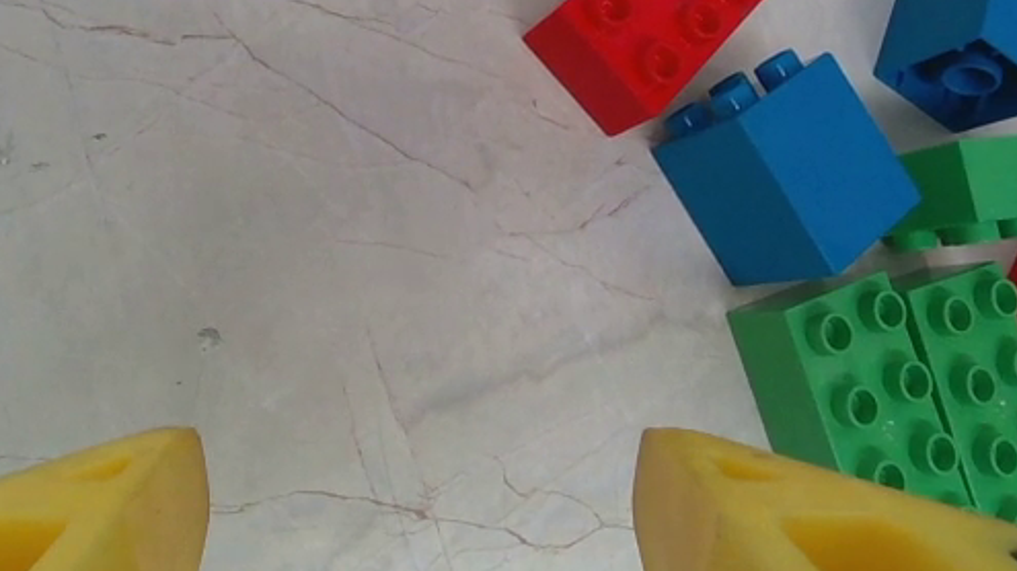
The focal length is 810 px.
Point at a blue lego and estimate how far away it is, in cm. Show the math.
Pixel: (789, 181)
Edge pixels: (699, 228), (872, 120)
Size in pixels = √((872 − 699)² + (228 − 120)²) = 204 px
True size ≈ 4.3 cm
Distance = focal length × true size / size in pixels = 810 × 4.3 / 204 = 17.1 cm
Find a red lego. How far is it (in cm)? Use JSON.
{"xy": [635, 33], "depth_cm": 17.4}
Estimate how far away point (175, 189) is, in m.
0.157
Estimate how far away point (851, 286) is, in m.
0.179
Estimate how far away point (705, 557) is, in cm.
7.2
